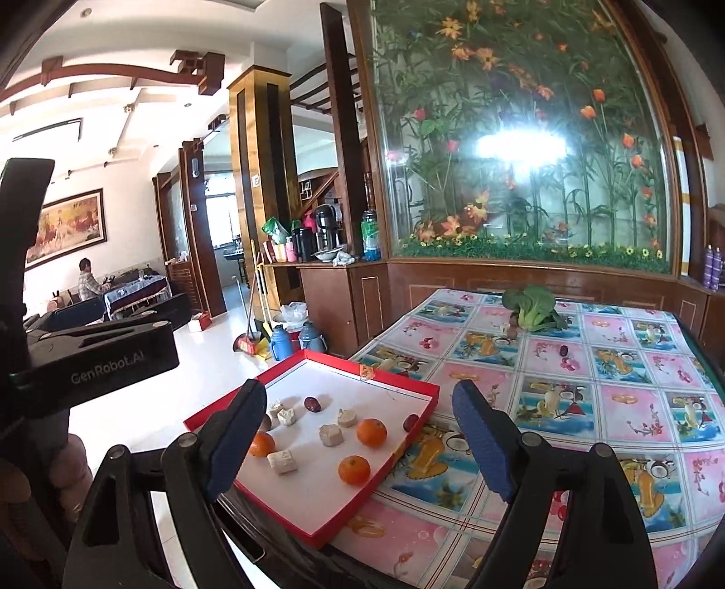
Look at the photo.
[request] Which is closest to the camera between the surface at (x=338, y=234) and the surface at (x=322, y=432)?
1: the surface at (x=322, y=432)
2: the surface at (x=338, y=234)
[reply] 1: the surface at (x=322, y=432)
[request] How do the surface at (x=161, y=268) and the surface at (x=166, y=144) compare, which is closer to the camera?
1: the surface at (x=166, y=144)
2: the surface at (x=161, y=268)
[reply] 1: the surface at (x=166, y=144)
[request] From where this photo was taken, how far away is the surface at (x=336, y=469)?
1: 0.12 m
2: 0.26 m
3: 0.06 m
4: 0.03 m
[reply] 2: 0.26 m
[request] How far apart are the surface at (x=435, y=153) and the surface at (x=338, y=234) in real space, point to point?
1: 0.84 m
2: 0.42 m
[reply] 1: 0.84 m
